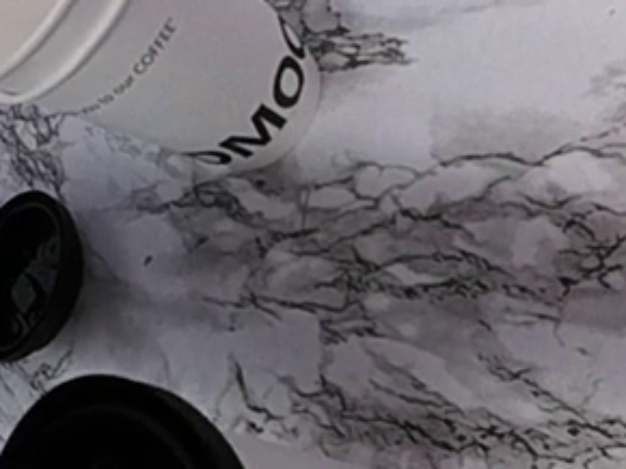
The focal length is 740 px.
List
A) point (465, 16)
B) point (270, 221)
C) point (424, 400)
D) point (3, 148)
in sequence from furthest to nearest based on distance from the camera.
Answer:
1. point (3, 148)
2. point (270, 221)
3. point (465, 16)
4. point (424, 400)

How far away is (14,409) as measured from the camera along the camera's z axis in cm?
35.9

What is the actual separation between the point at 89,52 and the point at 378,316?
128 mm

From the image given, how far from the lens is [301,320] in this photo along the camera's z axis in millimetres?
271

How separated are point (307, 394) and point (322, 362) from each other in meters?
0.013

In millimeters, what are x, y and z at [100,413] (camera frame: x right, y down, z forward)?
(-41, 34, 136)

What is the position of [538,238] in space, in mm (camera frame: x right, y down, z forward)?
(71, 0, 228)

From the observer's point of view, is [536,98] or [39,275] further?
[39,275]

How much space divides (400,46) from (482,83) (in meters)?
0.041

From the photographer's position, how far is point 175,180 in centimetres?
33.3

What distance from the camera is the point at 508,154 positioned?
0.796ft

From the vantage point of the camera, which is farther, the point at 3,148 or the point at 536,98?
the point at 3,148

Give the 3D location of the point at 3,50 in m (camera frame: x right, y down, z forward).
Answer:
(-0.094, -0.059, 0.213)

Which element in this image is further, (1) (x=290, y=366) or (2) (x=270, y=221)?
(2) (x=270, y=221)

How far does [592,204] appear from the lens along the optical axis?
221 millimetres

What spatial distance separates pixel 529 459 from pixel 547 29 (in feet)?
0.473

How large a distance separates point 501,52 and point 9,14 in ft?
0.551

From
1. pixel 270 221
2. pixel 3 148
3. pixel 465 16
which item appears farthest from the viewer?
pixel 3 148

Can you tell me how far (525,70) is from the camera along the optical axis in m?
0.248

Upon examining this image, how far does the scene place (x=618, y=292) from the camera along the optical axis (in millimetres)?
209

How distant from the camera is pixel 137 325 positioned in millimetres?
321

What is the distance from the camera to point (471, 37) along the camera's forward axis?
264 mm

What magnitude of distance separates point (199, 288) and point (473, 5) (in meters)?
0.157
